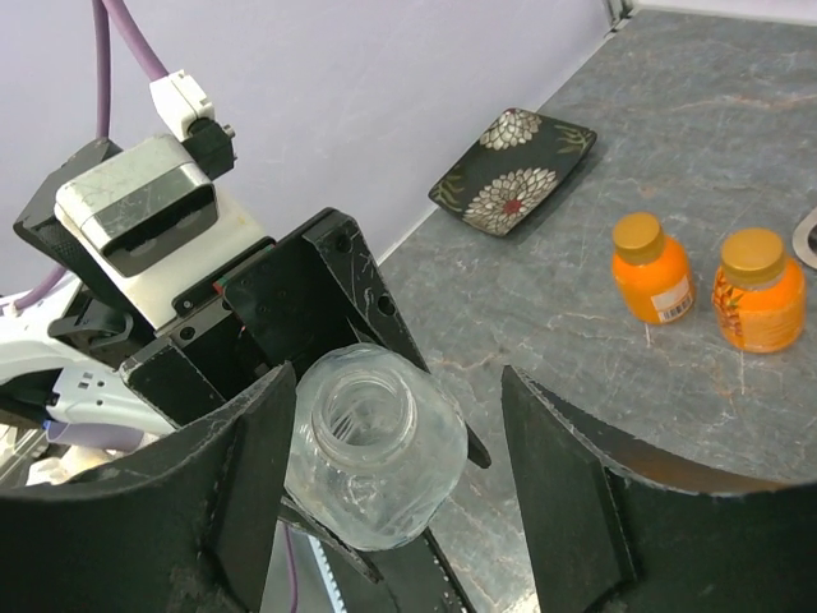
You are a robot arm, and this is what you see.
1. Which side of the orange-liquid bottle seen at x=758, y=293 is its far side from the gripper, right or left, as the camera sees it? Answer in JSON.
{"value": "right"}
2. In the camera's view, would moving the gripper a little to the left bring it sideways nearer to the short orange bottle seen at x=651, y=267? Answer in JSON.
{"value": "no"}
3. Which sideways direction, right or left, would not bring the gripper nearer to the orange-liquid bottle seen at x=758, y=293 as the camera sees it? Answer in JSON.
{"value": "left"}
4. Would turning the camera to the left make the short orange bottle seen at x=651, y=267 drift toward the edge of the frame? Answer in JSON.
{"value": "yes"}
